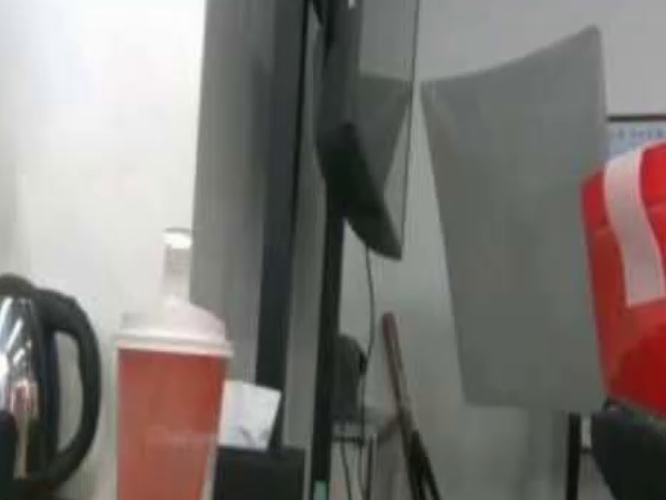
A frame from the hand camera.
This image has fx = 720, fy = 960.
(1) distance from camera to the spot at pixel [81, 388], in feet?
Solution: 3.1
(2) Determine whether the cup at pixel [168, 499] is positioned at a distance of less than 1 foot from the camera.
Solution: no
(3) What depth would a depth sensor at the camera report for the spot at pixel [616, 63], in feet?
Solution: 10.2
(4) Give the depth of the spot at pixel [6, 227] relative to the camera. Use feet.
Solution: 3.3
(5) What distance separates the spot at pixel [560, 177] from the camera, in feet?
Solution: 5.7
